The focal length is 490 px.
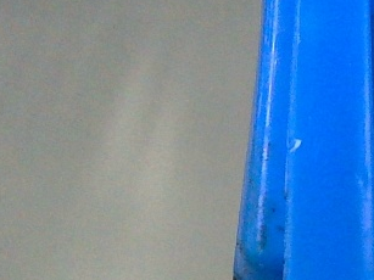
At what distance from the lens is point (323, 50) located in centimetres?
9.3

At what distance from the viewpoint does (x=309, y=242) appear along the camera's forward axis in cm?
7.4

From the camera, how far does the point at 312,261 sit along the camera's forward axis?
0.073 meters

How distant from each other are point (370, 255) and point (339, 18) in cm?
4.8

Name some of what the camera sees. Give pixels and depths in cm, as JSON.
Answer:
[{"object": "box", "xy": [330, 194], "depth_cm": 7.7}]

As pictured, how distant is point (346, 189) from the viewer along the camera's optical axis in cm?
7.7

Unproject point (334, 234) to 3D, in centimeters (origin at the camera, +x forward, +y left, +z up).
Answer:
(7.5, -2.3, -1.5)

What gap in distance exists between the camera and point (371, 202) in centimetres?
7.6

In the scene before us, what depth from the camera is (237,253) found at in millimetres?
94

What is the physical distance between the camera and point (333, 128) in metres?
0.084

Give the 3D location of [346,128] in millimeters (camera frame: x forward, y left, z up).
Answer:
(83, -28, 2)

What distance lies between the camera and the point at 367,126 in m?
0.083
